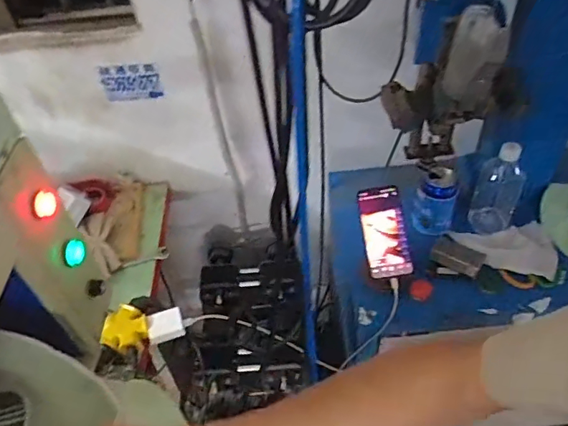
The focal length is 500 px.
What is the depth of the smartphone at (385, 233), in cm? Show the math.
Opposite edges: (375, 187), (392, 277)
Actual size parallel to the image plane: about 16.3 cm
Size in pixels = sqrt((392 - 375)^2 + (277 - 187)^2) = 92 px
Depth = focal length * actual size / size in pixels = 500 * 16.3 / 92 = 88.6 cm
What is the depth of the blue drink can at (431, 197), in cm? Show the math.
Opposite edges: (442, 166), (427, 235)
Actual size parallel to the image plane: about 13.4 cm
Size in pixels = sqrt((442 - 427)^2 + (235 - 166)^2) = 71 px
Depth = focal length * actual size / size in pixels = 500 * 13.4 / 71 = 94.4 cm
